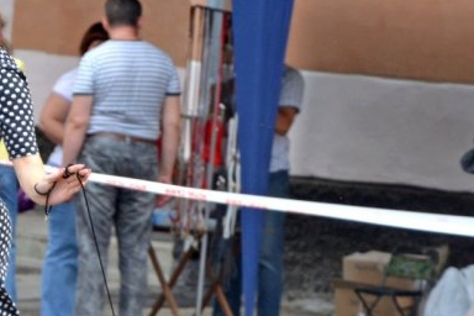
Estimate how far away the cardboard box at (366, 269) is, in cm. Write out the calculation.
Edges: (341, 262), (389, 262)
Real size ≈ 36.1 cm
Apparent size = 389 - 341 = 48 px
Focal length ≈ 3260 px
Distance = focal length * real size / apparent size = 3260 * 36.1 / 48 = 2451.8 cm
